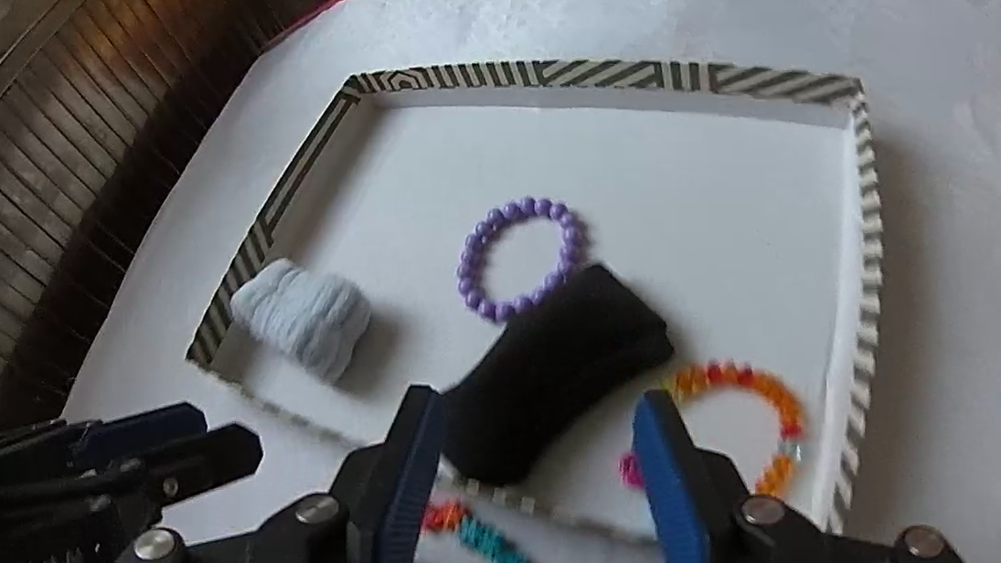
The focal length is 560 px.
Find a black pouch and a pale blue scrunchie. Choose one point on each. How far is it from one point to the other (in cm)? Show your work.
Black pouch: pixel (559, 375), depth ≈ 21.6 cm
Pale blue scrunchie: pixel (303, 320), depth ≈ 25.6 cm
Offset in the image plane ≈ 12.3 cm
Depth offset = 25.6 − 21.6 = 4.0 cm
Distance = √(offset in the image plane² + depth offset²) = √(12.3² + 4.0²) = 12.9 cm
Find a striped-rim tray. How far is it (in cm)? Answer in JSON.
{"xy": [865, 274], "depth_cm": 20.0}
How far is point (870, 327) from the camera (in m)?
0.178
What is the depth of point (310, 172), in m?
0.352
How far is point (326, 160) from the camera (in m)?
0.362
